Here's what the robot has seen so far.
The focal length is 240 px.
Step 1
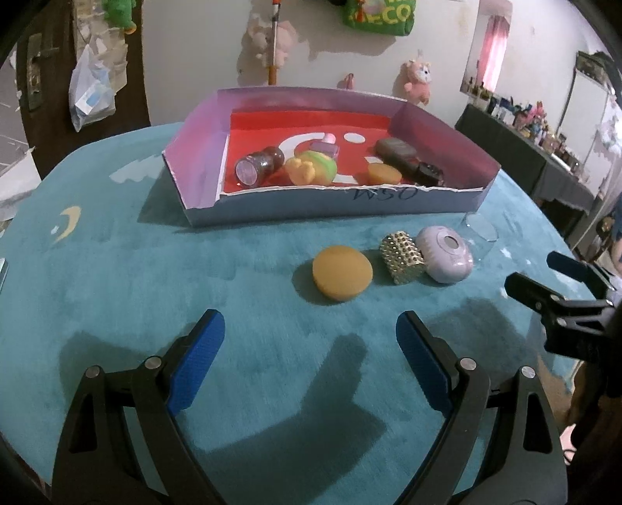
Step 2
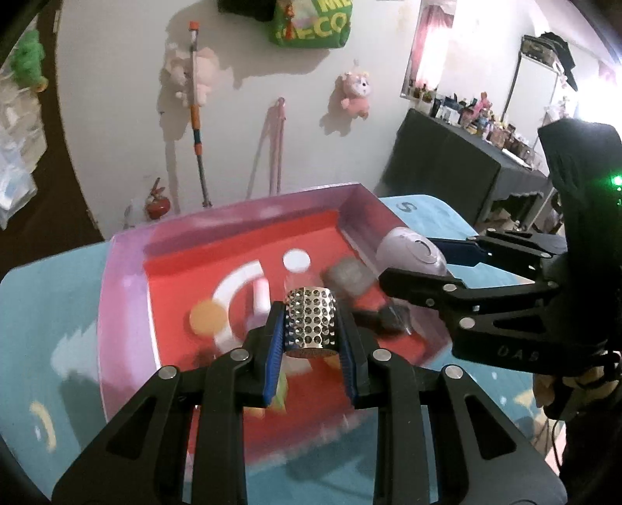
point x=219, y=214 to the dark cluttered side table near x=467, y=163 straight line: 45.2 in
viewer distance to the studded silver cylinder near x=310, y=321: 4.1 in
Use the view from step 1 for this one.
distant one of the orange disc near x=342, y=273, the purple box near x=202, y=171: the purple box
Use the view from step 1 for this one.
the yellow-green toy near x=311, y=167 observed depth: 7.6 in
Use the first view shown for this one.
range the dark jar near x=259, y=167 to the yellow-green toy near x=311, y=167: 1.9 in
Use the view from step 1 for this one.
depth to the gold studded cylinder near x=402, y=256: 6.0 in
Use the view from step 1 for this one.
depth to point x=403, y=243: 6.2 in
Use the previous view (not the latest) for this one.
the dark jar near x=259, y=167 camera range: 8.0 in
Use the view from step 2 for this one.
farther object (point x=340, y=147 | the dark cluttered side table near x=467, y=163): point x=340, y=147
